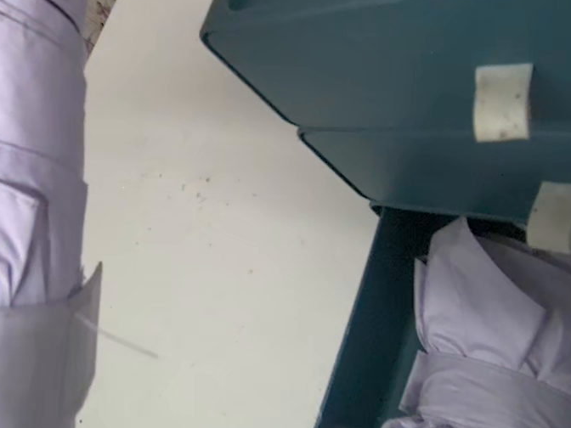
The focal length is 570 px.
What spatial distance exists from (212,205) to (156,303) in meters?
0.089

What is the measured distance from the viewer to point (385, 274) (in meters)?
0.347

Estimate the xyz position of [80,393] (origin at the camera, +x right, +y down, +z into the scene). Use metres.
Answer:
(-0.052, 0.043, 0.143)

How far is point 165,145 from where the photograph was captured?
21.65 inches

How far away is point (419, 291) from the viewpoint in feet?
1.092

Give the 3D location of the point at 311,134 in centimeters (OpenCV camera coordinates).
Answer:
(0.9, -3.3, 26.5)

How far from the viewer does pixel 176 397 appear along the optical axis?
0.434 metres

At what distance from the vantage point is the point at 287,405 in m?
0.393

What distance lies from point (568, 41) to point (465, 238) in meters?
0.145

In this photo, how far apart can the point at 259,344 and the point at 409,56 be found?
264 mm

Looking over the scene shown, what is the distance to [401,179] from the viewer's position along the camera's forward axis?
0.284 meters

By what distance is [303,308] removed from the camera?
413 mm

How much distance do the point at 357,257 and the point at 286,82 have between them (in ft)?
0.658

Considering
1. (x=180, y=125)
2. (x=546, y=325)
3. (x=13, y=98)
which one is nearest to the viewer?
(x=13, y=98)

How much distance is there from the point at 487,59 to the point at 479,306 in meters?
0.136

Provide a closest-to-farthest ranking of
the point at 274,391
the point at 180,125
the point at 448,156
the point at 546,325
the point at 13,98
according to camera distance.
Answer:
1. the point at 13,98
2. the point at 448,156
3. the point at 546,325
4. the point at 274,391
5. the point at 180,125

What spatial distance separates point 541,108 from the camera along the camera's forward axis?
0.205 metres

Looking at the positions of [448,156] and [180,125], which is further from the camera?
[180,125]

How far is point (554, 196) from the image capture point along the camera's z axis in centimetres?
25.0

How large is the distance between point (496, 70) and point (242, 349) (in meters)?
0.281

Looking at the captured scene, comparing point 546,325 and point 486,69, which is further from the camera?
point 546,325

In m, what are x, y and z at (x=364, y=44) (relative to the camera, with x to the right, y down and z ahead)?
(0.023, -0.050, 0.193)

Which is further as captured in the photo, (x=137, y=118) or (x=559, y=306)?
(x=137, y=118)
